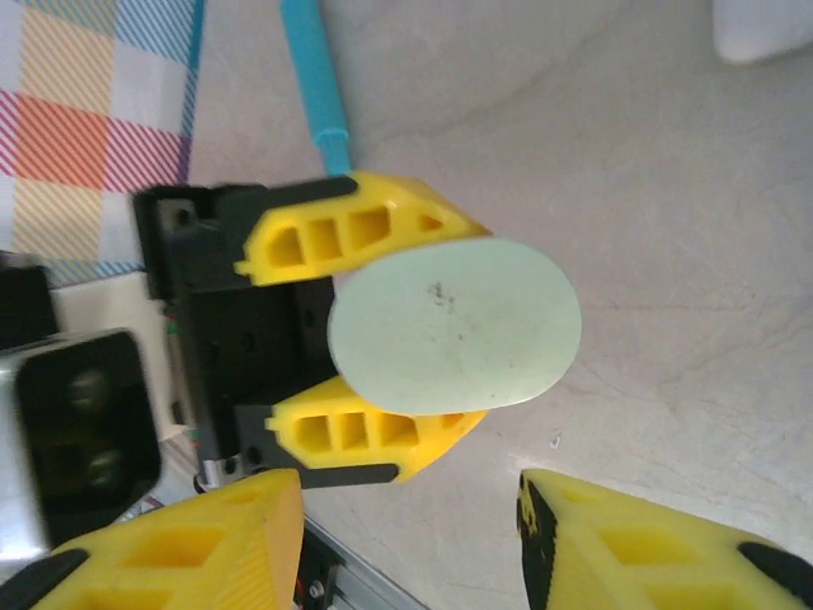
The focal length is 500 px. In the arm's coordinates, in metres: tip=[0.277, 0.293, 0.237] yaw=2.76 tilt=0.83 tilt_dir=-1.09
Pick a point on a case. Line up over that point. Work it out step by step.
Case: at (455, 328)
Spot straight below the gripper: (675, 384)
Gap right in the picture ≈ -0.004 m
Gap up in the picture ≈ 0.031 m
Picture right, in the arm's axes = (cos(yaw), sin(yaw)) = (cos(2.76), sin(2.76)) = (-0.928, 0.372)
Picture up, in the arm's axes = (-sin(yaw), cos(yaw)) = (-0.372, -0.928)
Move = gap right × picture right + gap up × picture up = -0.004 × (-0.928, 0.372) + 0.031 × (-0.372, -0.928) = (-0.008, -0.030) m
New position = tip + move = (0.277, 0.293) + (-0.008, -0.030) = (0.269, 0.263) m
Length of the move = √((-0.008)² + (-0.030)²) = 0.031 m
Lined up already (within 0.02 m)? 0.031 ≥ 0.02, so no
